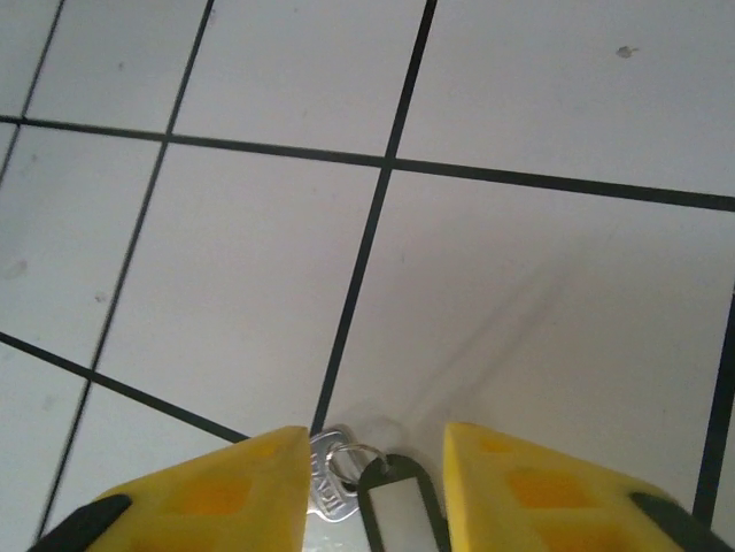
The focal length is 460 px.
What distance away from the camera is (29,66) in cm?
23.1

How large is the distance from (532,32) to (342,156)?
71 mm

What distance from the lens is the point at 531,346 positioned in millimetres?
124

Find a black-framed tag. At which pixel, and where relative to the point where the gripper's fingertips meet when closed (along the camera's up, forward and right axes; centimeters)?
(402, 519), offset (-3.2, 3.2, 0.8)

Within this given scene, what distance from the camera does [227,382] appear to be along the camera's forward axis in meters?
0.155

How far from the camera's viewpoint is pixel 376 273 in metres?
0.144

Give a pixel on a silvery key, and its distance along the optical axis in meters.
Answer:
(331, 493), 0.135 meters

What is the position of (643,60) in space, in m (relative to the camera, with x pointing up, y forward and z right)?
(0.062, 0.127, 0.078)

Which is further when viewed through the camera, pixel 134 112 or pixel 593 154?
pixel 134 112

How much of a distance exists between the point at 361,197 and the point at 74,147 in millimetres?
148

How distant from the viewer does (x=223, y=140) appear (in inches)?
6.92

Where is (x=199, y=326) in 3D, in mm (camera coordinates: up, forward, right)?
(-16, 163, -61)

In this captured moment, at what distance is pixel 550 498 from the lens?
72 millimetres

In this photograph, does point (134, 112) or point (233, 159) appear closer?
point (233, 159)

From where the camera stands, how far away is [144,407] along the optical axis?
166 mm

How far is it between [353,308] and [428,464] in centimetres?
5.1

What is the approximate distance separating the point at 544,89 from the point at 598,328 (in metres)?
0.072

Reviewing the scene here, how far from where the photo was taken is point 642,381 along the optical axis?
11.3 cm

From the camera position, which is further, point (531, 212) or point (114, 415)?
point (114, 415)
